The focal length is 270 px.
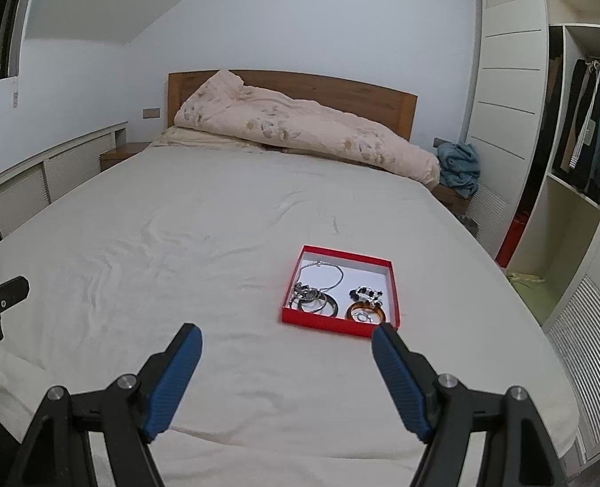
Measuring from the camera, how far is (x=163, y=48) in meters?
1.494

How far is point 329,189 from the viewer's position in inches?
41.61

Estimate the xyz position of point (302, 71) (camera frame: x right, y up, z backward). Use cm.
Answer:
(3.3, 120.6, -162.6)

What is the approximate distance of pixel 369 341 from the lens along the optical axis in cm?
43.6

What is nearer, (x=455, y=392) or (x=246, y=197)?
(x=455, y=392)

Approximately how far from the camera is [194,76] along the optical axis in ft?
5.306

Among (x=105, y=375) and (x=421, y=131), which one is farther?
(x=421, y=131)

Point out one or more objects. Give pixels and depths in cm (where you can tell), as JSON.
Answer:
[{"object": "tray", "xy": [337, 324], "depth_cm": 43.5}, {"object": "bangle", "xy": [364, 311]}]

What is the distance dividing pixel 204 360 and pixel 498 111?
2.050m

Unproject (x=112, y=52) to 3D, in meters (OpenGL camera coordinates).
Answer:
(-1.377, 1.462, -1.286)

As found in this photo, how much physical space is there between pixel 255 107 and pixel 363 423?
1692mm

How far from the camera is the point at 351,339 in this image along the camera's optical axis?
1.434 feet

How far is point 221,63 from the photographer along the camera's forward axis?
1596 mm

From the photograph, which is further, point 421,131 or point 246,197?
point 421,131

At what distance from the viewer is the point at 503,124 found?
4.145ft

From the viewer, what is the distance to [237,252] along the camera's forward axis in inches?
24.31

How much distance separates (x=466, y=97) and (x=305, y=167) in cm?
153.4

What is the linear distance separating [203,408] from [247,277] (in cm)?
29.0
